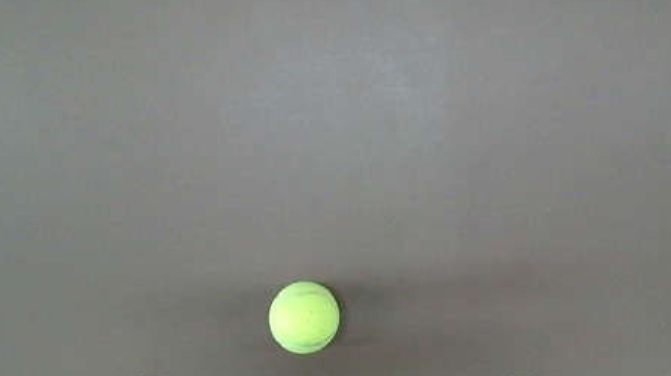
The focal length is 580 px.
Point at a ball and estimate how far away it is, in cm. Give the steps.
Pixel: (305, 317)
Edges: (304, 281), (304, 354)
Size in the image = 354 - 281 = 73 px
Real size ~ 6.5 cm
Distance = focal length * real size / size in the image = 580 * 6.5 / 73 = 51.6 cm
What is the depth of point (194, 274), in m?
0.56
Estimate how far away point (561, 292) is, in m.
0.56
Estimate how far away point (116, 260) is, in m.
0.56
